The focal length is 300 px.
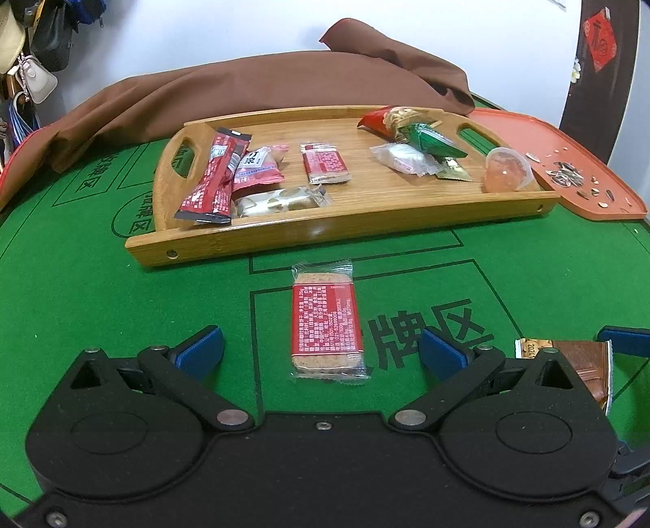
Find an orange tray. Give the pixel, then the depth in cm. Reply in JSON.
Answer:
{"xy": [528, 134], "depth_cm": 43.7}

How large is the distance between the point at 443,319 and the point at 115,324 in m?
0.204

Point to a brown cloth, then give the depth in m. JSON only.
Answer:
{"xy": [283, 89], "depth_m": 0.394}

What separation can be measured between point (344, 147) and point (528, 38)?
1170 mm

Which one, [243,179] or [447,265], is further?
[243,179]

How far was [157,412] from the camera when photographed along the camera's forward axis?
2.18 inches

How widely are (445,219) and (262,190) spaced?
0.144 meters

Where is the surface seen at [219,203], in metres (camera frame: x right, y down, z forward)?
(-0.068, -0.035, 0.188)

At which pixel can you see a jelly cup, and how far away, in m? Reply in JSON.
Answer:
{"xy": [508, 171], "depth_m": 0.234}

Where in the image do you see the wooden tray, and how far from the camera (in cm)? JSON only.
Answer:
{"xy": [366, 231], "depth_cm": 20.9}

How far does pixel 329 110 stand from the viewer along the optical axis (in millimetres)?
377

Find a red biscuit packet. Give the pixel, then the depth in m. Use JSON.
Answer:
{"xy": [327, 324], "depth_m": 0.157}

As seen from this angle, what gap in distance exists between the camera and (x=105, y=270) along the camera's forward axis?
191 millimetres

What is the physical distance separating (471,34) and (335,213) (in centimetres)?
107.5

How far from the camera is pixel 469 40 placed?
778 millimetres

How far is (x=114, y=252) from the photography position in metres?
0.206

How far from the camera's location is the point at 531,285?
0.608ft

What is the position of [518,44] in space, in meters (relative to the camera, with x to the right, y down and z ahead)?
(0.761, -0.826, 0.772)

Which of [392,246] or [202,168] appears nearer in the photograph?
[392,246]

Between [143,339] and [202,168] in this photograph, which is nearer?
[143,339]

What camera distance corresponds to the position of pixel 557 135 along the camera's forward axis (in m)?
0.460

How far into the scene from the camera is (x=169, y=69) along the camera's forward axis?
71.8 cm
